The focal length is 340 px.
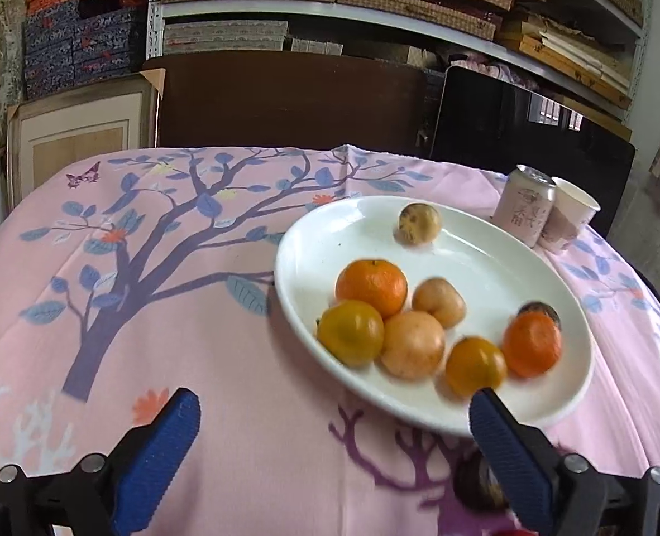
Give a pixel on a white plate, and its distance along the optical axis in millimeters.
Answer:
(496, 259), 316 millimeters

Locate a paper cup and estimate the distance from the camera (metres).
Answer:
(571,212), 0.338 metres

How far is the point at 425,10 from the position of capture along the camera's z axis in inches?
32.63

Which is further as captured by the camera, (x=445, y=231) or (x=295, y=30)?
(x=295, y=30)

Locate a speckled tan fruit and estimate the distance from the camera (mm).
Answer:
[419, 223], 312 mm

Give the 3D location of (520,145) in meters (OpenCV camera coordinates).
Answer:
(0.645, -0.433, 0.998)

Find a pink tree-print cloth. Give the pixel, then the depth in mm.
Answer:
(116,293), 231 mm

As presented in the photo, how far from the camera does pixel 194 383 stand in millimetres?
183

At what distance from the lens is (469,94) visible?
35.71 inches

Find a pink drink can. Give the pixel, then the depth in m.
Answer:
(526, 203), 0.344 m

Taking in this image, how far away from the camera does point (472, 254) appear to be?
12.77 inches

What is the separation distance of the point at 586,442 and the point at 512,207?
0.896ft

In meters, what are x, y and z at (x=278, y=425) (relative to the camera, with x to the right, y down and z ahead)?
(-0.028, 0.085, 0.171)

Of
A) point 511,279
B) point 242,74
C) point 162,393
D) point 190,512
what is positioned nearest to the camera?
point 190,512

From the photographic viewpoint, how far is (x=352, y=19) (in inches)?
33.55

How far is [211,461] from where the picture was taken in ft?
0.48

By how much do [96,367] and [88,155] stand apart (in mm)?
1031

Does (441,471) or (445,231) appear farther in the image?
(445,231)

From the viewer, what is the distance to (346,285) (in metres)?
0.21

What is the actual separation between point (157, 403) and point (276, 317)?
0.10 m

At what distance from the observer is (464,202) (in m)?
0.45

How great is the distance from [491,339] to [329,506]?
0.17 meters
